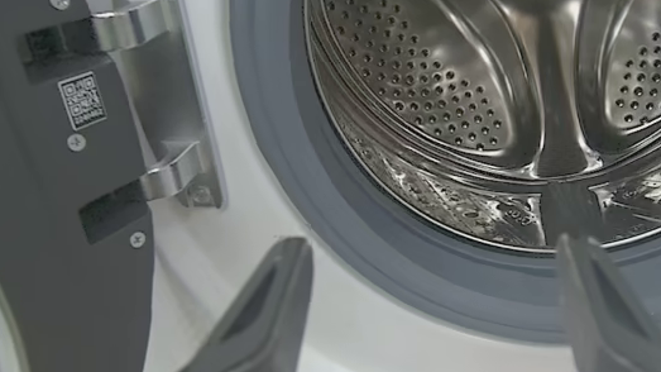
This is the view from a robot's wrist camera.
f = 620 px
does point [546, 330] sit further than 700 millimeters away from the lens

No

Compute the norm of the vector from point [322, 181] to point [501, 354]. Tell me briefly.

Around 159 millimeters.

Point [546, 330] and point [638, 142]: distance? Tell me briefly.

Somewhere around 404 millimeters.

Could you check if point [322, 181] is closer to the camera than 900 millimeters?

Yes

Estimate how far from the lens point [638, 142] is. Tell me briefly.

Maybe 670 millimeters.

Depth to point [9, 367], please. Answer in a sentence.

I'd estimate 193 millimeters.

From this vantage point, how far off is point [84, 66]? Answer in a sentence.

That's 286 millimeters.

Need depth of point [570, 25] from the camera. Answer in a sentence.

It's 630 millimeters away.

